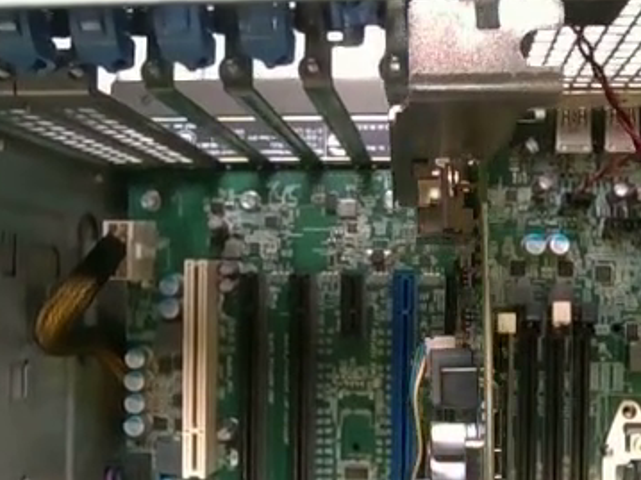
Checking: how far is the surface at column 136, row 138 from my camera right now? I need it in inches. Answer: About 9.6 in.
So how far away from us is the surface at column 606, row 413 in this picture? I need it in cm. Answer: About 26.3 cm.
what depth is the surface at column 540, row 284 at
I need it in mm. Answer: About 271 mm.
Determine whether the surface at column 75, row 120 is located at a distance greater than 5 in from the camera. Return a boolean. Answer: True
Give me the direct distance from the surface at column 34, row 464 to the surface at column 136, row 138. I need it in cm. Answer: About 11.7 cm.
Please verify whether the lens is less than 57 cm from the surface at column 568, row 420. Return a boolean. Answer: True
